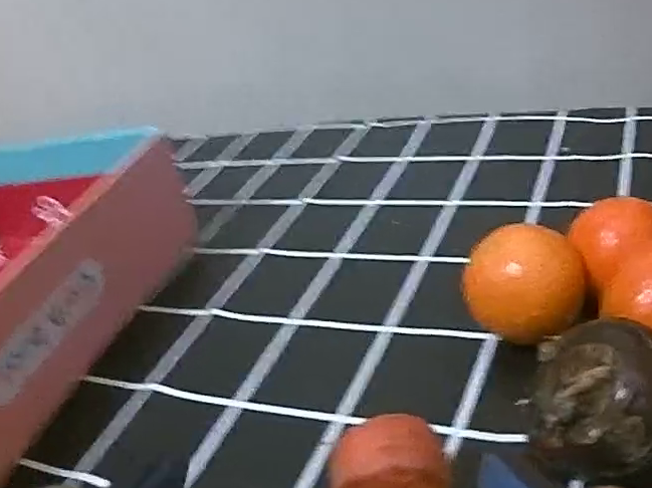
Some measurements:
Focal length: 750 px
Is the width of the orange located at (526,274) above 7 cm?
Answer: No.
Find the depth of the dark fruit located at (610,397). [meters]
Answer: 0.179 m from the camera.
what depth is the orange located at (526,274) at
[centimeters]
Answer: Approximately 22.9 cm.
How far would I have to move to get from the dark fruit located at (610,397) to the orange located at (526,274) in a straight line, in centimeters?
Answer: Estimated: 6.0 cm.
